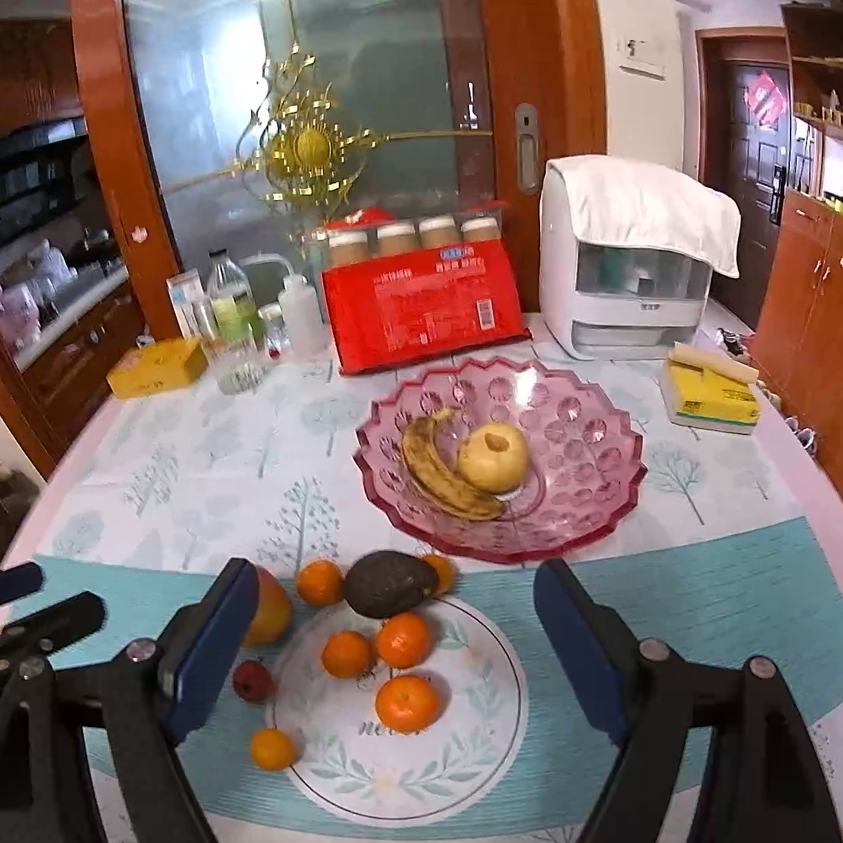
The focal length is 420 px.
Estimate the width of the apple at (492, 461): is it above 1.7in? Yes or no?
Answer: yes
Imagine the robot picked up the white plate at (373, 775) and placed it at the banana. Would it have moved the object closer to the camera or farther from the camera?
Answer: farther
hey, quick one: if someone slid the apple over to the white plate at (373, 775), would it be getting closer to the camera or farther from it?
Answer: closer
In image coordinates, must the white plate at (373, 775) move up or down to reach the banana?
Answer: up
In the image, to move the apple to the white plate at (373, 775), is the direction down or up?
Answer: down
